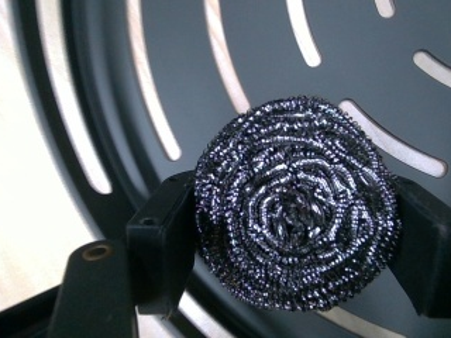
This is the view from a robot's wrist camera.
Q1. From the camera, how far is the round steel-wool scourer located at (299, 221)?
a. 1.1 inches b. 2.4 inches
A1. b

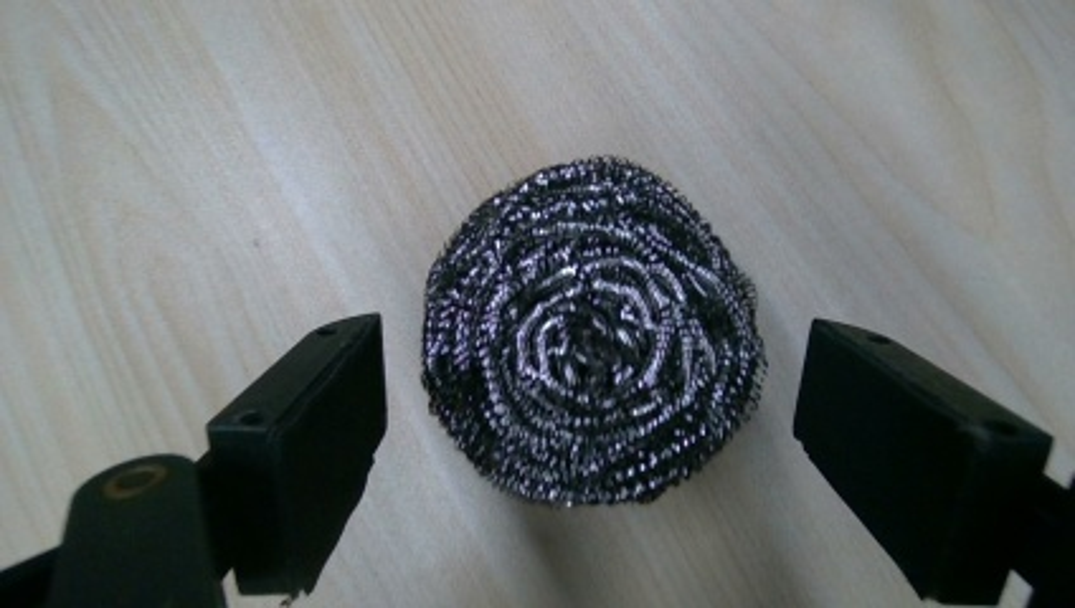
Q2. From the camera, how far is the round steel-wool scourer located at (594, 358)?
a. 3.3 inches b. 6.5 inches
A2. a

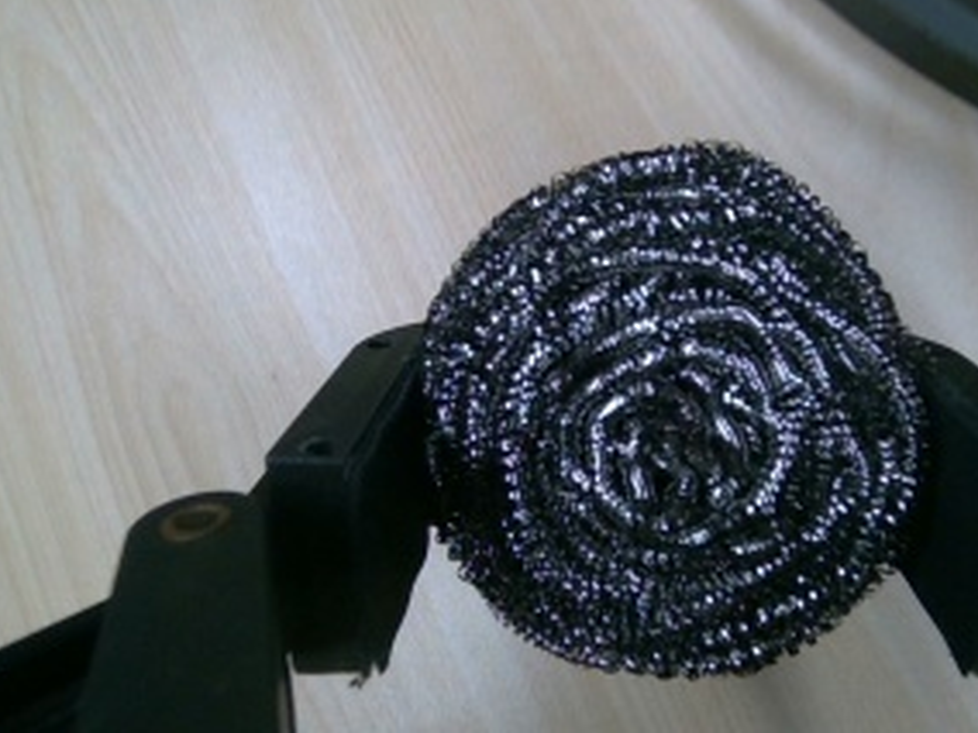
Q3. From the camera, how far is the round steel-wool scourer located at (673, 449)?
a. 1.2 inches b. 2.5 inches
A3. b

